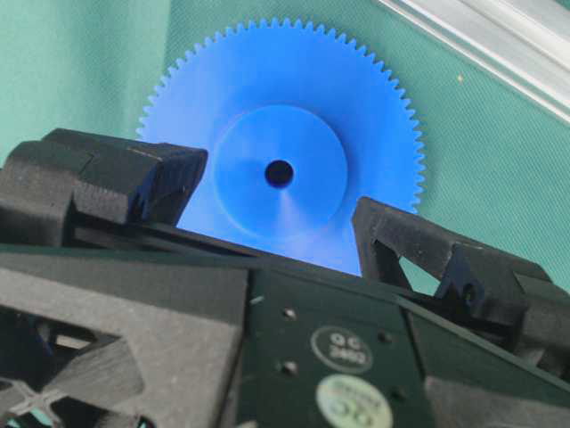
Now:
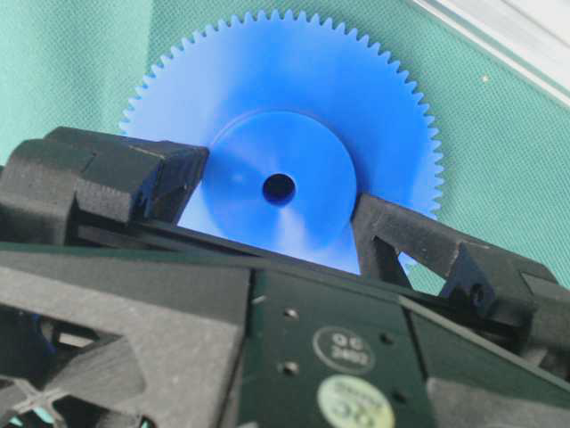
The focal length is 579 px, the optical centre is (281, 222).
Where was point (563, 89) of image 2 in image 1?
[530, 87]
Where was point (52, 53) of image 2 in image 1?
[81, 59]
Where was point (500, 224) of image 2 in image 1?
[479, 210]
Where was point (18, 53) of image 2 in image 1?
[52, 60]
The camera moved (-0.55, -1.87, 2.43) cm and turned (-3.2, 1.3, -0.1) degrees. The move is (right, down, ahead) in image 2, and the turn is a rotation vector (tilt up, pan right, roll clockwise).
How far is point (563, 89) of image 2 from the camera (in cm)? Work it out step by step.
In image 1: (530, 87)
Lens distortion: small
Corrected for the turn = (530, 87) rotated by (3.2, -1.3, 0.1) degrees = (518, 54)
Shift in x = 518 - 563 = -45 px
Pixels from centre = 518 - 281 = 237 px
Depth = (focal length * move right - pixels from centre * move ahead) / shift = (579 * (-0.55) - 237 * 2.43) / (-45) = (-318.45 - 575.91) / (-45) = -894.36 / (-45) = 19.9 cm
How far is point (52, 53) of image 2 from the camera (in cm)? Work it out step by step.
In image 1: (81, 59)
Lens distortion: small
Corrected for the turn = (81, 59) rotated by (3.2, -1.3, 0.1) degrees = (63, 22)
Shift in y = 22 - 53 = -31 px
Pixels from centre = 22 - 222 = -200 px
Depth = (focal length * move down - pixels from centre * move ahead) / shift = (579 * (-1.87) - (-200) * 2.43) / (-31) = (-1082.73 - (-486)) / (-31) = -596.73 / (-31) = 19.2 cm
